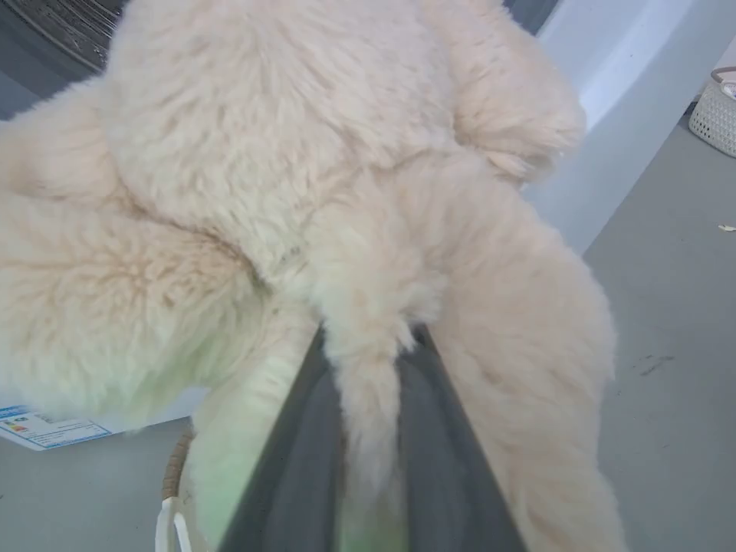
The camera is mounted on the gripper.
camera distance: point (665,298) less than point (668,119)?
nope
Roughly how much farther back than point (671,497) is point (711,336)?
14.7 cm
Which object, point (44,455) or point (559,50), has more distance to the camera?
point (44,455)
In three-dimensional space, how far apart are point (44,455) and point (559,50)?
63.7 cm
